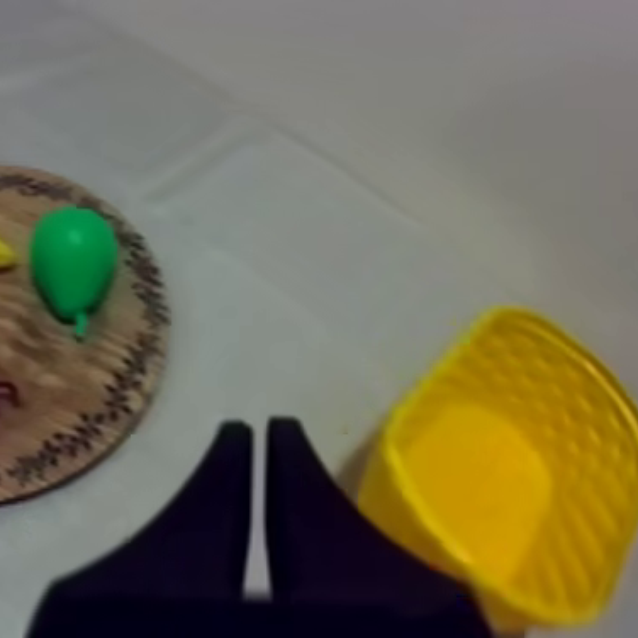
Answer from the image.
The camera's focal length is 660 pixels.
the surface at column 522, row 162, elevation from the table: 0.11 metres
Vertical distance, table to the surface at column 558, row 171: 0.12 metres
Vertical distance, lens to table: 0.40 metres
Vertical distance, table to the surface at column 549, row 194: 0.10 metres
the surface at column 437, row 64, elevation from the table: 0.14 metres
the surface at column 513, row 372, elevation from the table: 0.05 metres
